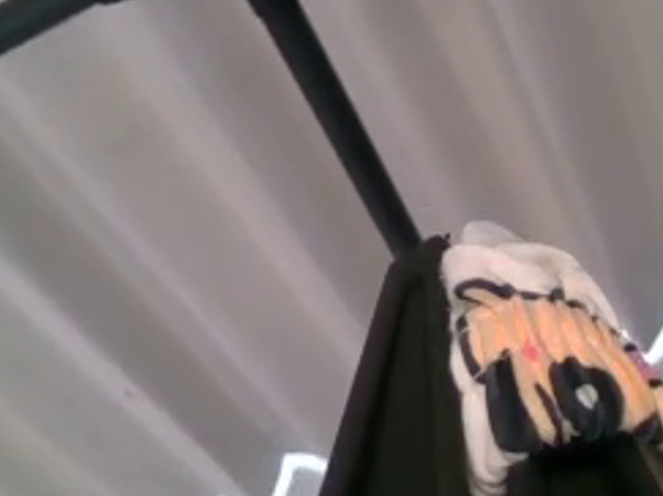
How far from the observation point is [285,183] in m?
1.235

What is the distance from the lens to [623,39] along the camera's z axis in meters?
1.156

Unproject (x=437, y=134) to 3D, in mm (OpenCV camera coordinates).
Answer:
(147, -154, 1217)

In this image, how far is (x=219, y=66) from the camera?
111.3 cm

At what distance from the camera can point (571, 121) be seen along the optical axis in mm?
1225

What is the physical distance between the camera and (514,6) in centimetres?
110.2

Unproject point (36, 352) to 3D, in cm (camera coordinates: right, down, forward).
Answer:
(-44.9, 16.3, 137.0)

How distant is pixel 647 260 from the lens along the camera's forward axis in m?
1.394

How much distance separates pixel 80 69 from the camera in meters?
1.091

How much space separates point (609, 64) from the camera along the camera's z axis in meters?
1.175

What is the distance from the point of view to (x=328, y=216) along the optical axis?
1281mm

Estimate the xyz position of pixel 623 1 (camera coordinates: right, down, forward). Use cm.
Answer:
(37.0, -31.2, 111.6)

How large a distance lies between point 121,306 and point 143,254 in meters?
0.104

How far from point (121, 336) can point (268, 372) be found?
0.808 feet

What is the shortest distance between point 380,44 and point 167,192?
13.83 inches

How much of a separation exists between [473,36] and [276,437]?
798 millimetres
